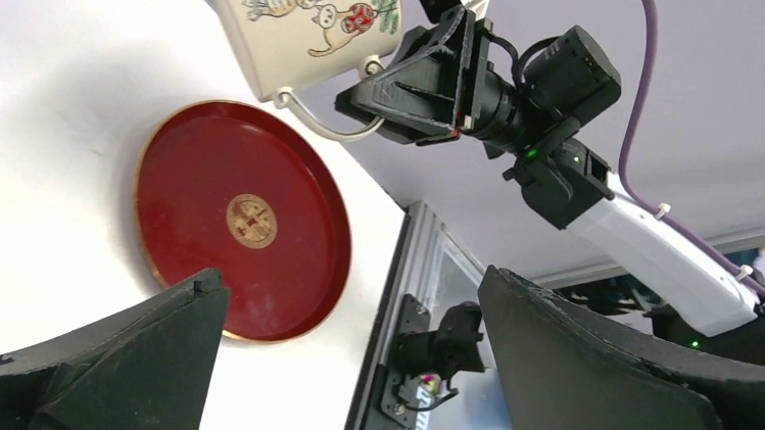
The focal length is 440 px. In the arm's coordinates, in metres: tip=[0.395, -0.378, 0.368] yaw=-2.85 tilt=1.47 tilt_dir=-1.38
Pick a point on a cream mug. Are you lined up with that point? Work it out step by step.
Cream mug: at (311, 24)
Going straight down, the gripper lands at: (45, 404)
Offset right in the image ≈ 0.005 m
Offset up in the image ≈ 0.201 m
Image right, in the arm's axes = (cos(yaw), sin(yaw)) = (cos(-2.85), sin(-2.85)) = (-0.958, -0.287)
Image up, in the arm's axes = (-sin(yaw), cos(yaw)) = (0.287, -0.958)
Move = offset right × image right + offset up × image up = 0.005 × (-0.958, -0.287) + 0.201 × (0.287, -0.958) = (0.053, -0.194) m
New position = tip + move = (0.395, -0.378) + (0.053, -0.194) = (0.448, -0.572) m
Length of the move = √(0.053² + (-0.194)²) = 0.201 m
Lined up (within 0.02 m)? 0.201 ≥ 0.02, so no
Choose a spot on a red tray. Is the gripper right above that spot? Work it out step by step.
Red tray: at (241, 208)
Going straight down, the gripper lands at: (45, 404)
Offset right in the image ≈ 0.128 m
Offset up in the image ≈ 0.240 m
Image right, in the arm's axes = (cos(yaw), sin(yaw)) = (cos(-2.85), sin(-2.85)) = (-0.958, -0.287)
Image up, in the arm's axes = (-sin(yaw), cos(yaw)) = (0.287, -0.958)
Move = offset right × image right + offset up × image up = 0.128 × (-0.958, -0.287) + 0.240 × (0.287, -0.958) = (-0.054, -0.267) m
New position = tip + move = (0.395, -0.378) + (-0.054, -0.267) = (0.341, -0.645) m
Length of the move = √((-0.054)² + (-0.267)²) = 0.272 m
Lined up (within 0.02 m)? 0.272 ≥ 0.02, so no
